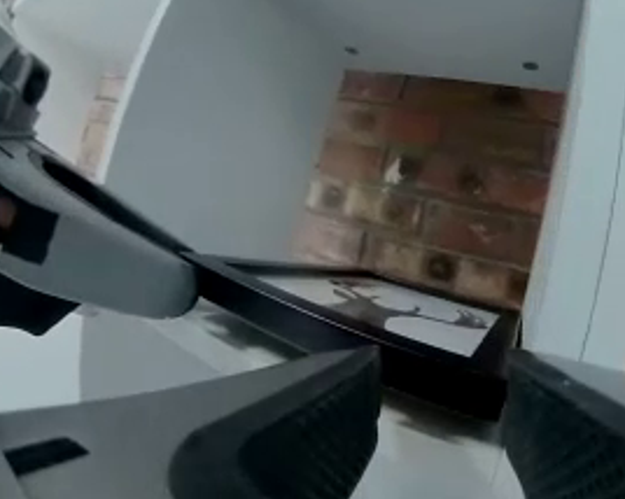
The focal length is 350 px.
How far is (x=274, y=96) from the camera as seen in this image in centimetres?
31.6

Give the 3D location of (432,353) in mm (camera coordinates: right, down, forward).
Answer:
(38, 36, 114)

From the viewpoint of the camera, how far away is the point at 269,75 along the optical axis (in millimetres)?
303

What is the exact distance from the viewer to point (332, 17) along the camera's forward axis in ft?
0.89

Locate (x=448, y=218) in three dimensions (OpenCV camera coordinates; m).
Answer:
(0.160, -0.034, 0.402)

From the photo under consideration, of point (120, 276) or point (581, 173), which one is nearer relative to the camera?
point (581, 173)

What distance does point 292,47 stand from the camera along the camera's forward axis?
0.31 m

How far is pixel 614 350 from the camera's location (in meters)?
0.08

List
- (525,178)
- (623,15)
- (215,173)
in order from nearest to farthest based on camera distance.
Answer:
(623,15) → (215,173) → (525,178)

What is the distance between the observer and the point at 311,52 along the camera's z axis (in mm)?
331

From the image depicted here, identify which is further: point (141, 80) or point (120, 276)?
point (141, 80)

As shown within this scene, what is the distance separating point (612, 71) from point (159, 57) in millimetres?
259

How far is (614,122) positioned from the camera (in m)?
0.07

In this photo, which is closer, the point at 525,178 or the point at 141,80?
the point at 141,80

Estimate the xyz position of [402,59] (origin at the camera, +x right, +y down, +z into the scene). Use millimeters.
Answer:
(79, -187, 309)

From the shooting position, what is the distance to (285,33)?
0.30m

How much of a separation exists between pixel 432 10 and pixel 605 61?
177 mm

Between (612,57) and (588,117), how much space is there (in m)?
0.02

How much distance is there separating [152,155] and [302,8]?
171 mm

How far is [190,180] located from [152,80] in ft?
0.26

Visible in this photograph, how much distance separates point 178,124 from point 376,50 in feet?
0.64

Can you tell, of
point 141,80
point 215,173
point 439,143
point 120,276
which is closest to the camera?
point 120,276

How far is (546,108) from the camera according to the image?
32.8 centimetres
